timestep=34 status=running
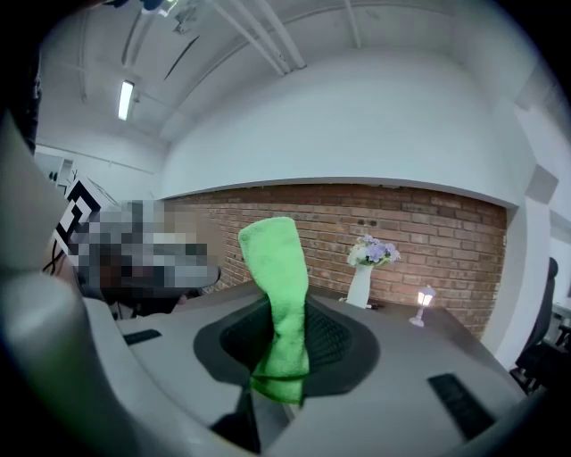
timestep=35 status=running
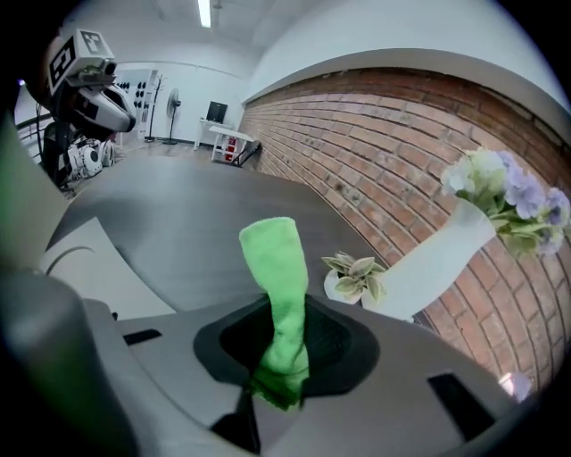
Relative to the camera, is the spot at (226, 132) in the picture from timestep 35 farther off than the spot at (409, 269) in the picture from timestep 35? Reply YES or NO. YES
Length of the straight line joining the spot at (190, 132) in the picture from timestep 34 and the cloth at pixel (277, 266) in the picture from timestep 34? They're about 115.2 inches apart.
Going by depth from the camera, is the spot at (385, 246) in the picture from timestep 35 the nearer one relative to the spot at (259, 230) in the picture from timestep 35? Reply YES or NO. NO
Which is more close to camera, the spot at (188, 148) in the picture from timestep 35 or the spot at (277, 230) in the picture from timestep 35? That would be the spot at (277, 230) in the picture from timestep 35.
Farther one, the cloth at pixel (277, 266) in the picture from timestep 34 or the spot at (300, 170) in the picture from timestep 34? Probably the spot at (300, 170) in the picture from timestep 34.
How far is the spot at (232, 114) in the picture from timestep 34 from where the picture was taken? The depth is 46.2 inches.
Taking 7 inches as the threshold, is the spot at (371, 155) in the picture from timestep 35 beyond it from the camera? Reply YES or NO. YES
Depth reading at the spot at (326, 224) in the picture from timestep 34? Roughly 32.7 inches from the viewpoint.
